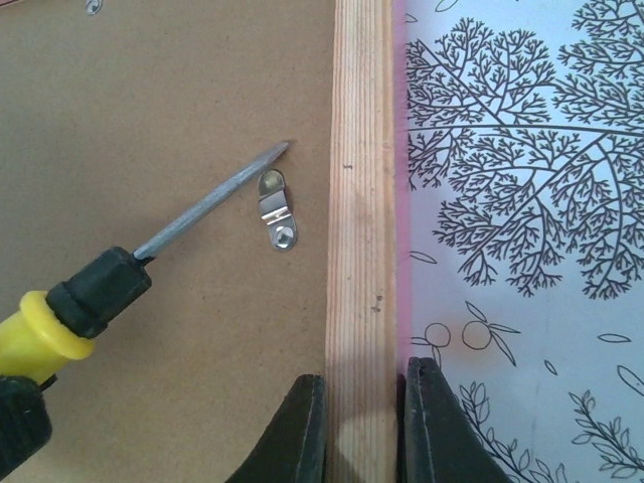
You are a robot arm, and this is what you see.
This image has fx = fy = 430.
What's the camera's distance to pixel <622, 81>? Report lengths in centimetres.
Around 10.1 centimetres.
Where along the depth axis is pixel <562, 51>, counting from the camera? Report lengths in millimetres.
Around 108 millimetres.
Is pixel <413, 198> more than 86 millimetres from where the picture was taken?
Yes.
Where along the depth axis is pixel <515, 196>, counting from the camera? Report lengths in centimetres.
Around 10.4 centimetres.
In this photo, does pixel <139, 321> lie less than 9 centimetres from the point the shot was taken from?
No.
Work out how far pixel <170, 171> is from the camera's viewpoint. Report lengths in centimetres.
Around 13.4 centimetres.
